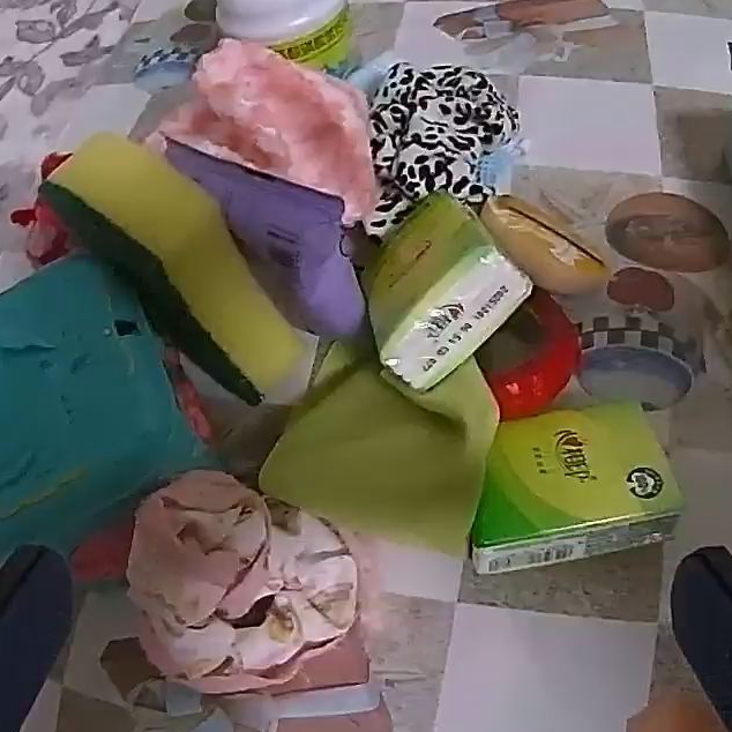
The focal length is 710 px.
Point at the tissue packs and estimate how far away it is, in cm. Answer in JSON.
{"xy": [453, 296], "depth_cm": 20.2}
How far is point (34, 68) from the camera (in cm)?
41.2
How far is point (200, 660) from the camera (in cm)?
18.8
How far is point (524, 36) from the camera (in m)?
0.340
